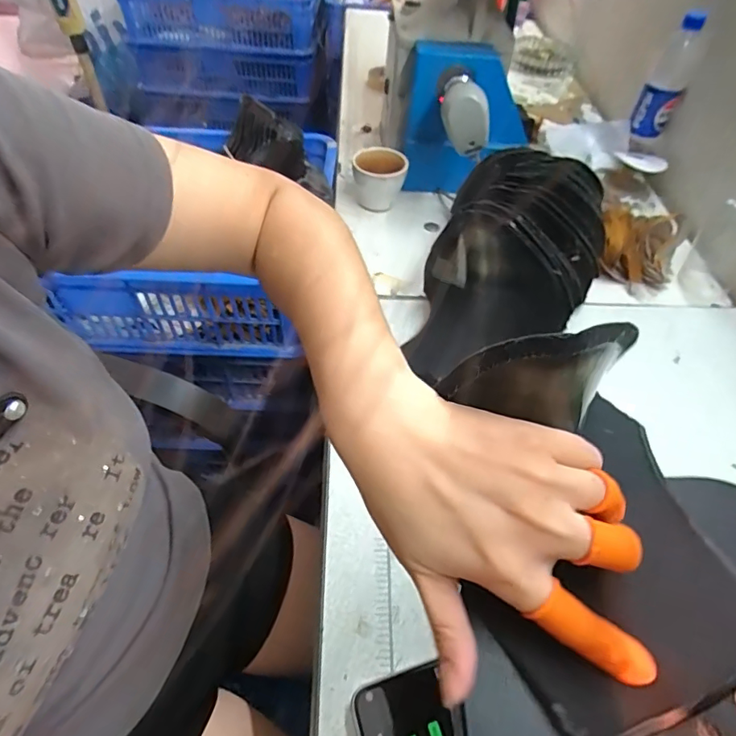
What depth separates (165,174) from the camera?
0.907ft

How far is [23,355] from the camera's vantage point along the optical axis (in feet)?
0.77

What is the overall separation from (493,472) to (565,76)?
118.8 cm

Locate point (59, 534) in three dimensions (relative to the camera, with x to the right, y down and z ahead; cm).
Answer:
(-16.5, 8.9, 26.3)

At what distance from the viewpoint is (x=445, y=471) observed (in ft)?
0.68

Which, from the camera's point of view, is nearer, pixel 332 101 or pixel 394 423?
pixel 394 423

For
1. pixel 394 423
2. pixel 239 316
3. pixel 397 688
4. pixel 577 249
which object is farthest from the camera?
pixel 239 316

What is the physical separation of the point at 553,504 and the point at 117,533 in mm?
252

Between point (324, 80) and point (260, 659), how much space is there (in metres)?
1.59

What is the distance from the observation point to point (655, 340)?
578 mm

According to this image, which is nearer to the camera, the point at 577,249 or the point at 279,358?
the point at 577,249

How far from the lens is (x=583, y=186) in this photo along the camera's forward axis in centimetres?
53.4

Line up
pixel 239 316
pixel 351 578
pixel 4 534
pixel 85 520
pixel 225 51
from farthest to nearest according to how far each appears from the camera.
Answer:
pixel 225 51 → pixel 239 316 → pixel 351 578 → pixel 85 520 → pixel 4 534

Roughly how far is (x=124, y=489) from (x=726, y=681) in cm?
31.8

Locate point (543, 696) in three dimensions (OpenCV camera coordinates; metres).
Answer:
(0.074, 0.138, 0.206)

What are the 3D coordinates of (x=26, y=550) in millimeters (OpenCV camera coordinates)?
(-172, 92, 248)

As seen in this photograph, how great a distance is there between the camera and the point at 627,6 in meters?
0.89

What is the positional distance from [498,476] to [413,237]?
60.2cm

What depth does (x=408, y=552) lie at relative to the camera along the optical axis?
21.6 centimetres

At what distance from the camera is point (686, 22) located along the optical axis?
26.66 inches

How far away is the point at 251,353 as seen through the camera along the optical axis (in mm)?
728

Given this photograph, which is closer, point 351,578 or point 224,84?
point 351,578

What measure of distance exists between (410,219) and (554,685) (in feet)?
2.12
